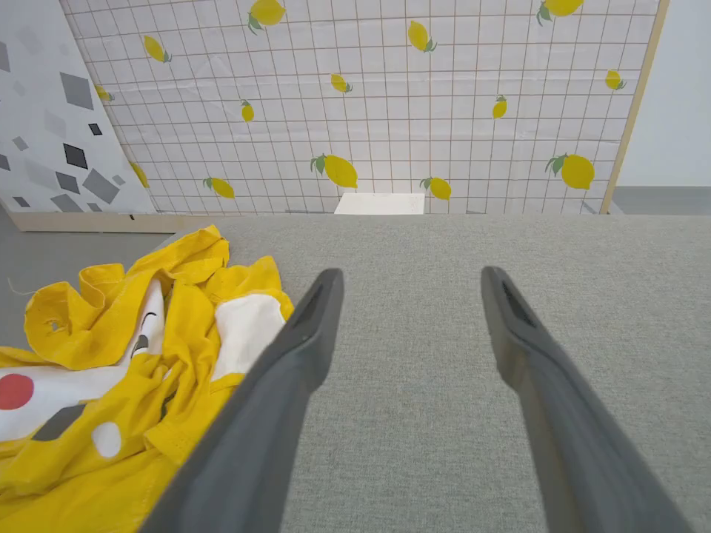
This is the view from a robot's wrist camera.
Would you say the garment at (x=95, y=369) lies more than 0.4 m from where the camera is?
Nope.
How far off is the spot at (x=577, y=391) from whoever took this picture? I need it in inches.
Approx. 2.5 in.
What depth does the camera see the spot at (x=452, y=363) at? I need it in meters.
Approx. 0.245 m.
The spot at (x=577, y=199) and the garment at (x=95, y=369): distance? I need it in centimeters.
Approx. 98.9 cm.
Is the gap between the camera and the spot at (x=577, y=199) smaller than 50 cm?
Nope.
